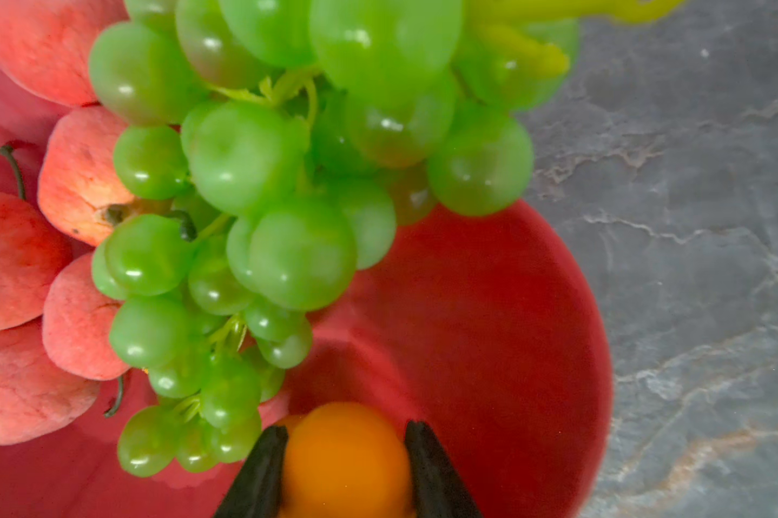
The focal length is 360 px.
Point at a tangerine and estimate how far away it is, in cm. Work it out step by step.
Position in the image: (345, 479)
Edge pixels: (282, 481), (412, 481)
Size in the image = 412 - 282 = 130 px
Real size ≈ 2.8 cm
Distance from the camera = focal length * real size / size in the image = 360 * 2.8 / 130 = 7.8 cm
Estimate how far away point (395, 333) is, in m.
0.12
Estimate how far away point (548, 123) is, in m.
0.12
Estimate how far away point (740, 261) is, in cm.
11.5
